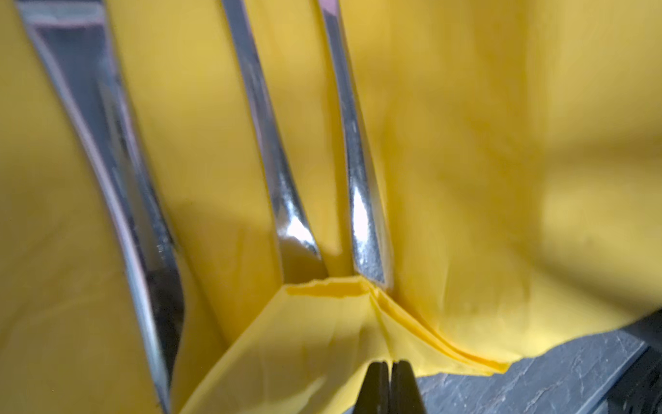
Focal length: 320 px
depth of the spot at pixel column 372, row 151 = 9 cm
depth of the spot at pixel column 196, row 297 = 9 cm
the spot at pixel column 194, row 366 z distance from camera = 9 cm
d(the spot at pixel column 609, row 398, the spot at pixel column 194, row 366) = 27 cm
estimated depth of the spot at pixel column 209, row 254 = 8 cm
